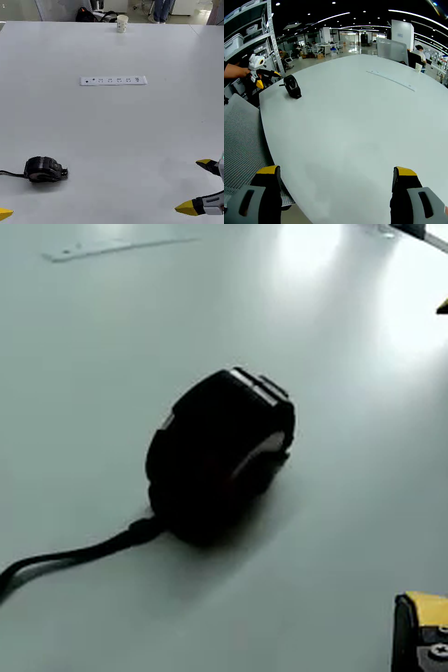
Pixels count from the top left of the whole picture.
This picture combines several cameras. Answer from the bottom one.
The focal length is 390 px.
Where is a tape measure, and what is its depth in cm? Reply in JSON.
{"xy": [223, 452], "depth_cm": 17.9}
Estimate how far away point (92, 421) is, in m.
0.282
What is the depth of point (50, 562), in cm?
19.6
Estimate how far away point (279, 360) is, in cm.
38.9
